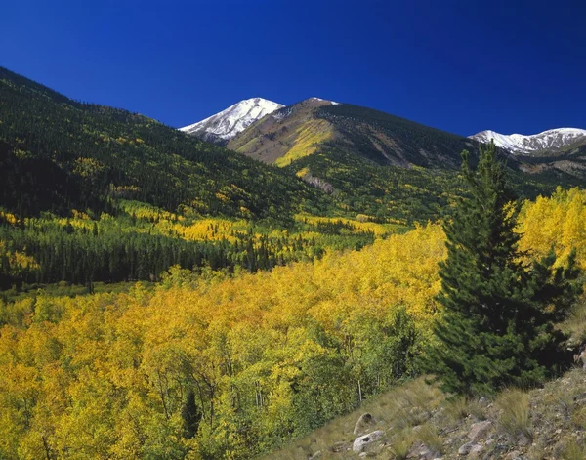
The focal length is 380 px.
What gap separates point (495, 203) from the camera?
1852 centimetres

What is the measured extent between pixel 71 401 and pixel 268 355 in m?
27.3

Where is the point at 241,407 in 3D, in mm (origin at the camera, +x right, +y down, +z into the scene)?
(-5724, 19843, 42500)

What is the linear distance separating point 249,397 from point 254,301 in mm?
33750

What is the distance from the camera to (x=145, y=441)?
3541cm

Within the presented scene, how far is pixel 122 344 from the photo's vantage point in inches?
2258

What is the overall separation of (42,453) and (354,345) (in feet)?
123

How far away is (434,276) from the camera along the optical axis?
2228 inches

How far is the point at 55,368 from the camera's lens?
57.5 meters

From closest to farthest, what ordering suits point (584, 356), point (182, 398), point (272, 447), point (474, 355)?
point (584, 356), point (474, 355), point (272, 447), point (182, 398)

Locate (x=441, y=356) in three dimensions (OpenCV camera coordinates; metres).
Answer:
(7.03, 5.99, 17.97)

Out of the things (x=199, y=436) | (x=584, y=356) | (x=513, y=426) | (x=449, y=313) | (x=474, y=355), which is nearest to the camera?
(x=513, y=426)

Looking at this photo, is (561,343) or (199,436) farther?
(199,436)

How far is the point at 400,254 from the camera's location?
78.4 metres

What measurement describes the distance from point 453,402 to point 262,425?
25.1m

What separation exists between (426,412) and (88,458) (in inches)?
1358

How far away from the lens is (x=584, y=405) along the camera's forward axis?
409 inches

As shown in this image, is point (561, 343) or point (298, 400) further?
point (298, 400)

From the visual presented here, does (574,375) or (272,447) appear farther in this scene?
(272,447)

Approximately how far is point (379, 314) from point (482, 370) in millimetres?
34737

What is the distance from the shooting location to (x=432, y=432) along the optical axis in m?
13.2

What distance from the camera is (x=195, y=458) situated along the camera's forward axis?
34.8m

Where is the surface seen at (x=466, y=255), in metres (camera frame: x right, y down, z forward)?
(8.69, 1.27, 19.09)
